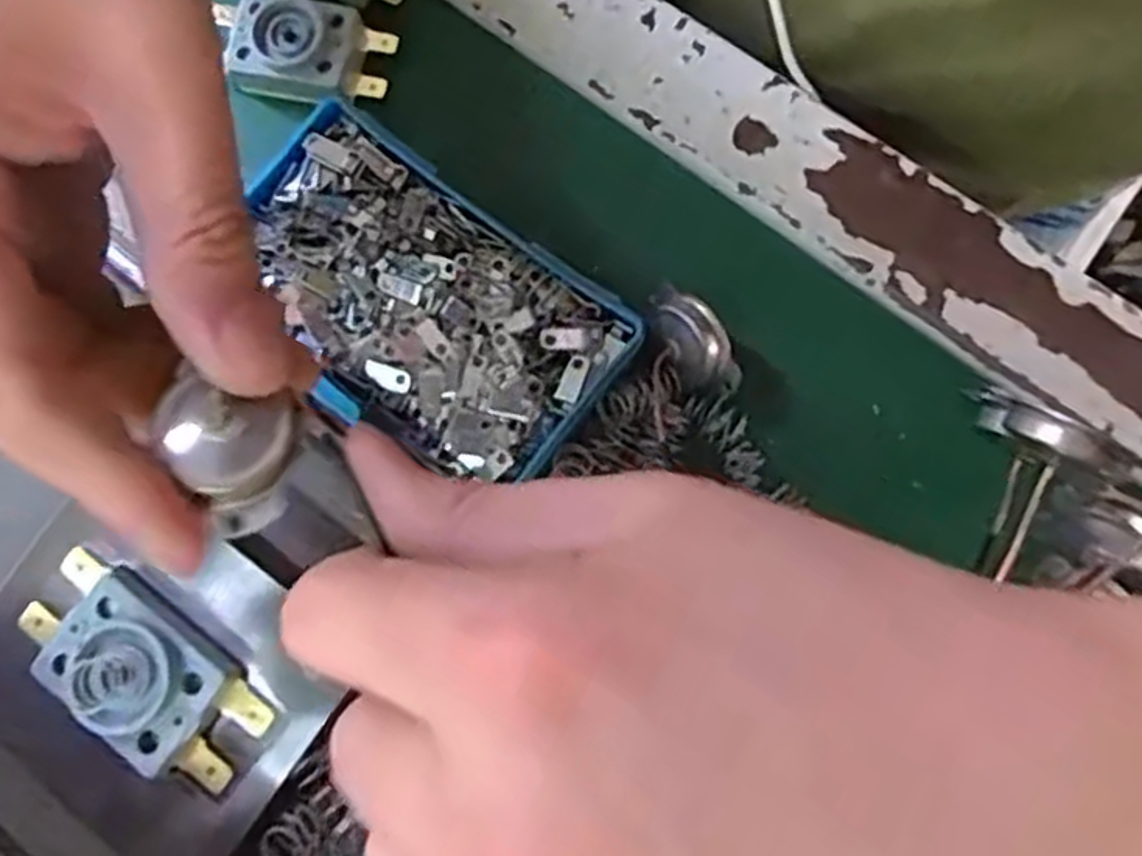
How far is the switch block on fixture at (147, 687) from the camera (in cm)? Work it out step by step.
Edges: (28, 603), (232, 784)
Real span: about 6.1 cm
Span in the image = sqrt((232 - 28)^2 + (784 - 603)^2) = 273 px
Focal length: about 990 px
Distance = focal length * real span / span in the image = 990 * 6.1 / 273 = 22.1 cm
